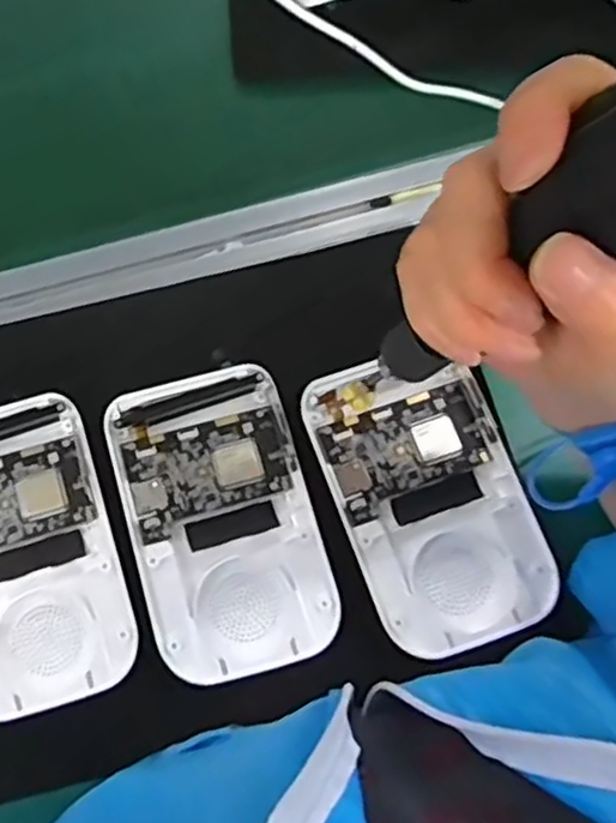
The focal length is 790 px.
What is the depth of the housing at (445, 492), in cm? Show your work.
Opposite edges: (372, 360), (483, 645)
Real size: about 16.3 cm
Size in the image = sqrt((483 - 372)^2 + (645 - 360)^2) = 306 px
Depth = focal length * real size / size in the image = 790 * 16.3 / 306 = 42.1 cm
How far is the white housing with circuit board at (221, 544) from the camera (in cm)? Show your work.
Opposite edges: (184, 378), (260, 671)
Real size: about 16.0 cm
Size in the image = sqrt((260 - 184)^2 + (671 - 378)^2) = 303 px
Depth = focal length * real size / size in the image = 790 * 16.0 / 303 = 41.7 cm
